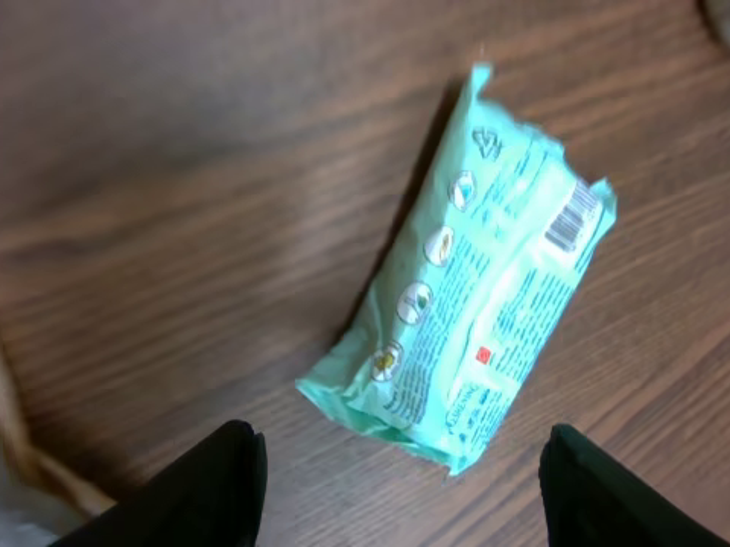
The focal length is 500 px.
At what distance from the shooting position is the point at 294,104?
16.4cm

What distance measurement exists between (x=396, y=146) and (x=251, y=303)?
0.074m

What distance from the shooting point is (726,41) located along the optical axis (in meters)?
0.203

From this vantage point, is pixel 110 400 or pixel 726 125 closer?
pixel 110 400

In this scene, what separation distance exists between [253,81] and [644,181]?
0.163m

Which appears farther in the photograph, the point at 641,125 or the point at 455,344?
the point at 641,125

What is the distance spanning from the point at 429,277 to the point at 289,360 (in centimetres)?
6.2

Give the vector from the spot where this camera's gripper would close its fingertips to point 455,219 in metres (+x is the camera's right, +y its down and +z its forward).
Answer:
(0.024, -0.051, 0.059)

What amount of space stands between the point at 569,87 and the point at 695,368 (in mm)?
151

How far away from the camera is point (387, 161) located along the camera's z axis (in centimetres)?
17.5

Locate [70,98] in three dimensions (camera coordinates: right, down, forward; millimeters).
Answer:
(-86, -51, 149)

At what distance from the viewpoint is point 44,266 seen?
15.5cm

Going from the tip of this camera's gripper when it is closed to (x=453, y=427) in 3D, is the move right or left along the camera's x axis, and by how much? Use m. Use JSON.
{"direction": "right", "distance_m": 0.025}

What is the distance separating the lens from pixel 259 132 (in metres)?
0.163

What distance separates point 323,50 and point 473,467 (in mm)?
172

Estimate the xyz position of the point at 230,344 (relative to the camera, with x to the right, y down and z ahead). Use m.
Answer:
(-0.046, 0.024, 0.172)

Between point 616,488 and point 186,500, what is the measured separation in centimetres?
5.8

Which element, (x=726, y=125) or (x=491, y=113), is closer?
(x=491, y=113)

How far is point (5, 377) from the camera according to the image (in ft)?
0.514

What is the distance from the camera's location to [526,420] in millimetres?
210

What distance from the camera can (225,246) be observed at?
16.7 cm

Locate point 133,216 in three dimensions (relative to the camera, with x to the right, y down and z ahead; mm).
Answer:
(-72, -18, 158)

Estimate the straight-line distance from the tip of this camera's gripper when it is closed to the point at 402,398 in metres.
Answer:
0.059

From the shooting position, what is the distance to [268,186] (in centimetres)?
16.7

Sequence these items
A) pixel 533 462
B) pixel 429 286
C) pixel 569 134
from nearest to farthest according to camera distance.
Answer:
pixel 429 286 → pixel 569 134 → pixel 533 462

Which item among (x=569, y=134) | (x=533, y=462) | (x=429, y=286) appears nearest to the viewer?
(x=429, y=286)

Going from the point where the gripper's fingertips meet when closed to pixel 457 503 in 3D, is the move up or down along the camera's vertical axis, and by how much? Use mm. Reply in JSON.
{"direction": "down", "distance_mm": 64}
